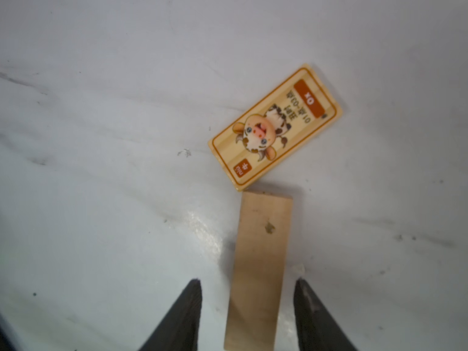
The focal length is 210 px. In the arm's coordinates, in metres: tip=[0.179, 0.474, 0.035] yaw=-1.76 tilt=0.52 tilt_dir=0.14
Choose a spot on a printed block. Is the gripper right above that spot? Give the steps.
Printed block: pixel (274, 127)
Spot straight below the gripper: (246, 284)
Gap right in the image ~ 0.014 m
Gap up in the image ~ 0.071 m
Image right, in the arm's axes = (cos(yaw), sin(yaw)) = (cos(-1.76), sin(-1.76)) = (-0.188, -0.982)
Image up, in the arm's axes = (-sin(yaw), cos(yaw)) = (0.982, -0.188)
Move = gap right * image right + gap up * image up = 0.014 * (-0.188, -0.982) + 0.071 * (0.982, -0.188) = (0.067, -0.027) m
New position = tip + move = (0.179, 0.474) + (0.067, -0.027) = (0.246, 0.447) m
Length of the move = sqrt(0.067**2 + (-0.027)**2) = 0.072 m
Lined up (within 0.02 m)? 0.072 >= 0.02, so no
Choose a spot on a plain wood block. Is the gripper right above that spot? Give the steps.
Plain wood block: pixel (259, 241)
Spot straight below the gripper: (246, 284)
Gap right in the image ~ 0.006 m
Gap up in the image ~ 0.021 m
Image right, in the arm's axes = (cos(yaw), sin(yaw)) = (cos(-1.76), sin(-1.76)) = (-0.188, -0.982)
Image up, in the arm's axes = (-sin(yaw), cos(yaw)) = (0.982, -0.188)
Move = gap right * image right + gap up * image up = 0.006 * (-0.188, -0.982) + 0.021 * (0.982, -0.188) = (0.019, -0.010) m
New position = tip + move = (0.179, 0.474) + (0.019, -0.010) = (0.198, 0.464) m
Length of the move = sqrt(0.019**2 + (-0.010)**2) = 0.021 m
Lined up (within 0.02 m)? 0.021 >= 0.02, so no
